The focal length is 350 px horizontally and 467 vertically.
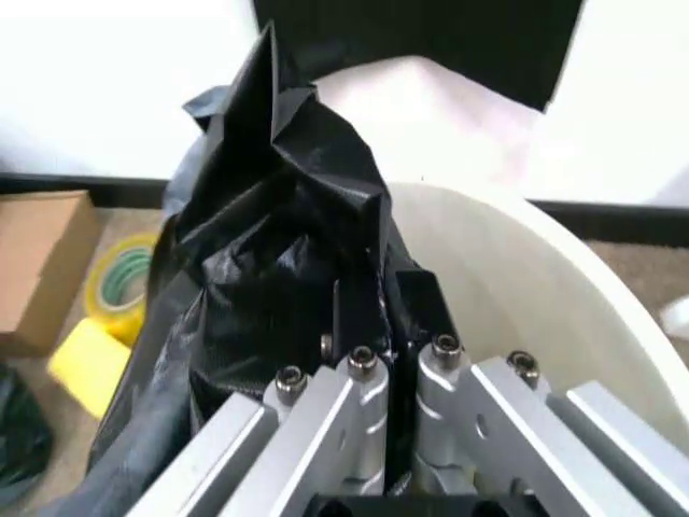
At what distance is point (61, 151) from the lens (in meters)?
0.57

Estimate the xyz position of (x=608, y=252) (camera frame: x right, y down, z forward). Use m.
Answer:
(0.385, -0.010, 0.496)

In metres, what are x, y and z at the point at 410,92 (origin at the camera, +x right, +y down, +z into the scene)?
(0.084, -0.151, 0.415)

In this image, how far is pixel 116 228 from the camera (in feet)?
1.98

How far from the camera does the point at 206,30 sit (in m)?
0.41

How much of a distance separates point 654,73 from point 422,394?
0.44m

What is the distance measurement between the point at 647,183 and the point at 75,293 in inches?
32.35

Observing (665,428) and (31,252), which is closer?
(665,428)

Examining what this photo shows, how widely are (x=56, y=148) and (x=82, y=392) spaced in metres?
0.33

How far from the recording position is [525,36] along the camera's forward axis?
30.5 centimetres

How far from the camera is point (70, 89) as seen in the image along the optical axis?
0.49 metres

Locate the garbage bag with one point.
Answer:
(282, 259)

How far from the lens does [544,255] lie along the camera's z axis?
0.687ft

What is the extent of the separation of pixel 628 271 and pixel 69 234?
82.7cm

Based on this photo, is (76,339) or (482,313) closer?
(482,313)

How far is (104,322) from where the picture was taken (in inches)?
18.62

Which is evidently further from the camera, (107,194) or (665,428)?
(107,194)

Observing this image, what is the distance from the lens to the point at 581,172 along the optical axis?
0.45m
